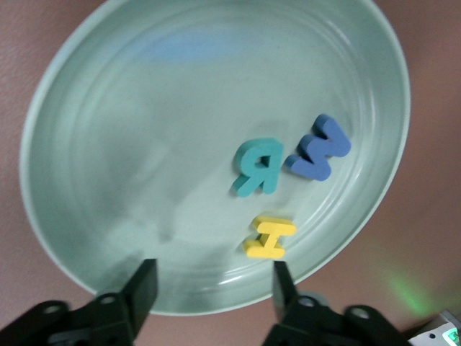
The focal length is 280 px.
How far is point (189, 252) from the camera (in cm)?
18.6
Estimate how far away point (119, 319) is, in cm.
9.6
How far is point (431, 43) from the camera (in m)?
0.17
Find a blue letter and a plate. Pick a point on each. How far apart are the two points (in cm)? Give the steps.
Blue letter: pixel (318, 148), depth ≈ 16.7 cm
Plate: pixel (51, 144), depth ≈ 11.6 cm
Offset across the image ≈ 12.7 cm
Depth offset = 16.7 − 11.6 = 5.1 cm
Straight-line distance = √(offset across the image² + depth offset²) = √(12.7² + 5.1²) = 13.7 cm
